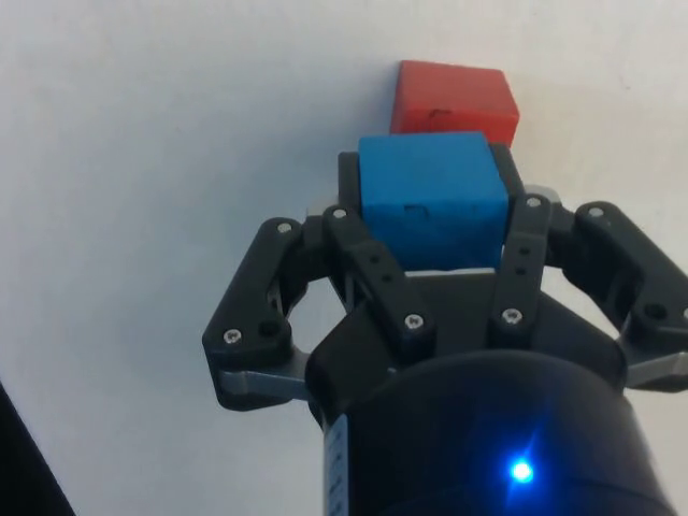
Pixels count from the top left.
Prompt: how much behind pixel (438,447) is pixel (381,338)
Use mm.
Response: about 36 millimetres

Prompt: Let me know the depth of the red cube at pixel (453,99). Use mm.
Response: about 290 millimetres

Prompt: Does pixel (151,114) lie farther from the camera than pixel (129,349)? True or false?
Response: false

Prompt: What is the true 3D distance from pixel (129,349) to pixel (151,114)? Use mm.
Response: about 178 millimetres

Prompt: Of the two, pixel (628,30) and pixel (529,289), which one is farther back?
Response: pixel (628,30)

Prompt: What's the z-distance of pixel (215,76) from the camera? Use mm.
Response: about 327 millimetres

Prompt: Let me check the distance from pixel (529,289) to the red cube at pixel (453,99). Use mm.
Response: about 167 millimetres

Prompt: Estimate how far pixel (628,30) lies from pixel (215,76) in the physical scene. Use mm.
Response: about 198 millimetres

